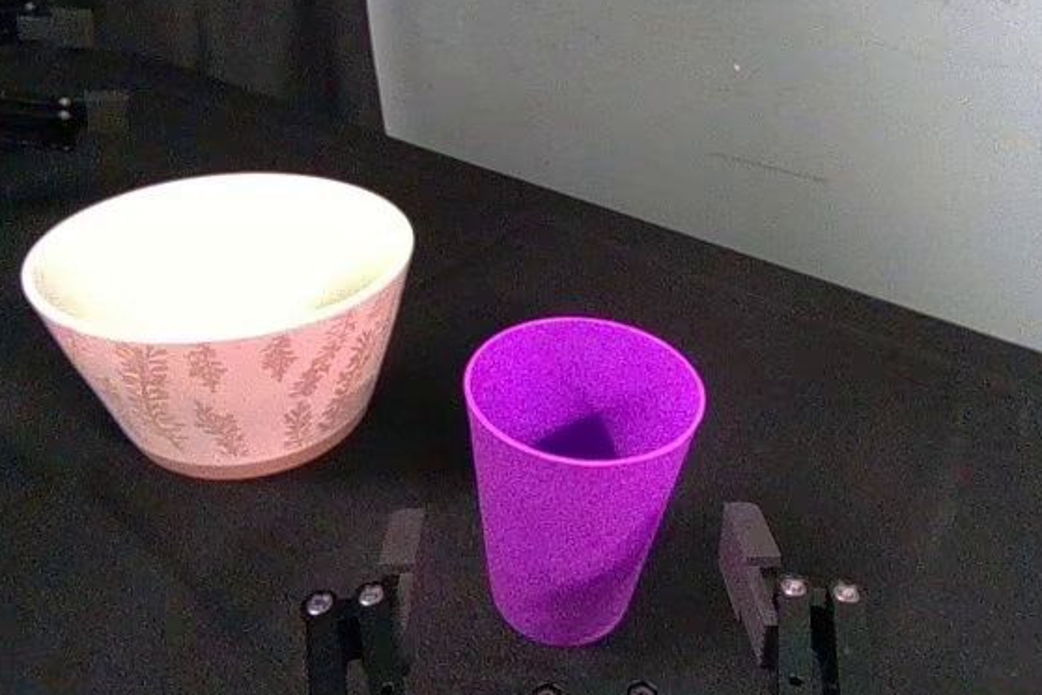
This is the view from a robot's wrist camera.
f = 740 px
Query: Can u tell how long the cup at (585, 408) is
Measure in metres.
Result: Around 0.096 metres long.
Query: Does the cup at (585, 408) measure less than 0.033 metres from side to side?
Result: no
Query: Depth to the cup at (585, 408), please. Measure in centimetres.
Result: Looks like 23.4 centimetres.
